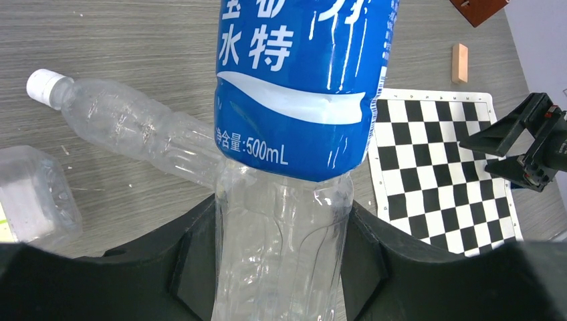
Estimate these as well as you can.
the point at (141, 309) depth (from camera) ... 0.061 m.
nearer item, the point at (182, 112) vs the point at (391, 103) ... The point at (182, 112).
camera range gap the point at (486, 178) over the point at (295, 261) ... 0.410 m.
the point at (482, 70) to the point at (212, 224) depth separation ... 0.465 m.
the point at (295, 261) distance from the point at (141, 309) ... 0.069 m.
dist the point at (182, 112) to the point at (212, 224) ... 0.243 m.
